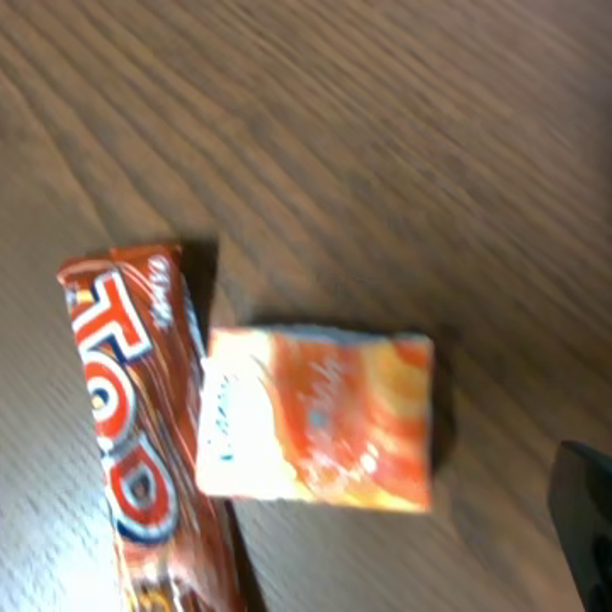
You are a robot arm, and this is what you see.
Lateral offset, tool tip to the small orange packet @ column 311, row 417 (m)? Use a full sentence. The arm's lateral step to align the jaws with the small orange packet @ column 311, row 417 is 0.016 m to the right.
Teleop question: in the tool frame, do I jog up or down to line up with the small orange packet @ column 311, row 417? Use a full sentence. In gripper coordinates, pointing straight at the small orange packet @ column 311, row 417 requires the gripper to move down.
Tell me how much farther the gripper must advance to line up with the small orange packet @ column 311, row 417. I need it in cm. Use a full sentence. Only counting the approach direction, the small orange packet @ column 311, row 417 is forward of the fingertip plane by 6.4 cm.
